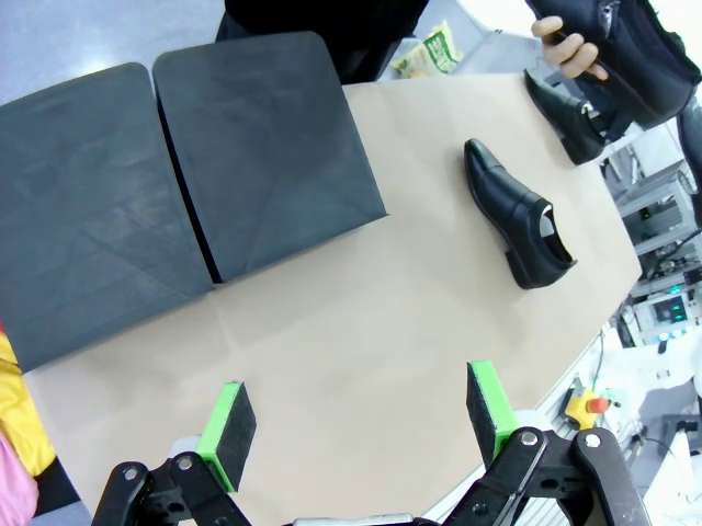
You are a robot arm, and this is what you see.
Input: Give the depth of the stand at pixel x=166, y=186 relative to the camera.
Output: 34.3 cm
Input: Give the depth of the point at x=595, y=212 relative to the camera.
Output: 81.1 cm
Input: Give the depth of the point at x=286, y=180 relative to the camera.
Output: 40.9 cm
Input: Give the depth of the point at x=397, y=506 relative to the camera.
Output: 44.1 cm
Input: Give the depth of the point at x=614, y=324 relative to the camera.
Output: 218.5 cm
